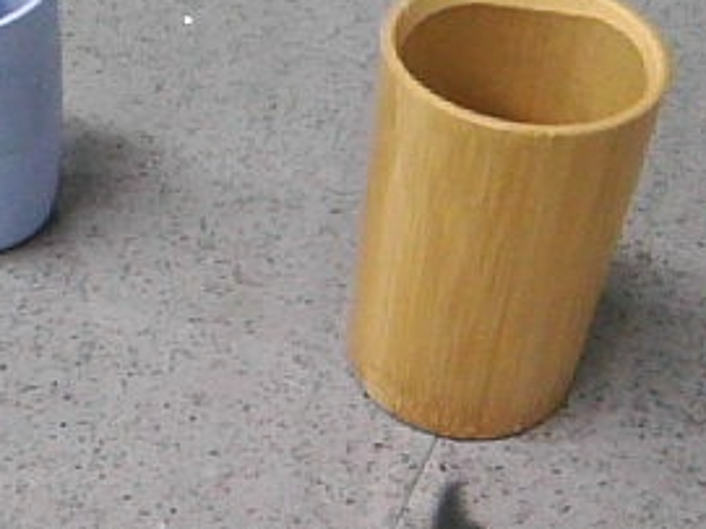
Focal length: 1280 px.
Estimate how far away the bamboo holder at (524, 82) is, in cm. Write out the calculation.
Real size ~ 7.6 cm
Edge pixels: (370, 165), (616, 242)
Apparent size = sqrt((616 - 370)**2 + (242 - 165)**2) = 258 px
Distance from the camera = focal length * real size / apparent size = 1280 * 7.6 / 258 = 37.7 cm
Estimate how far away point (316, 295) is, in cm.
47.6
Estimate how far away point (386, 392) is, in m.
0.428
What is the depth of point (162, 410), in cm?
43.5
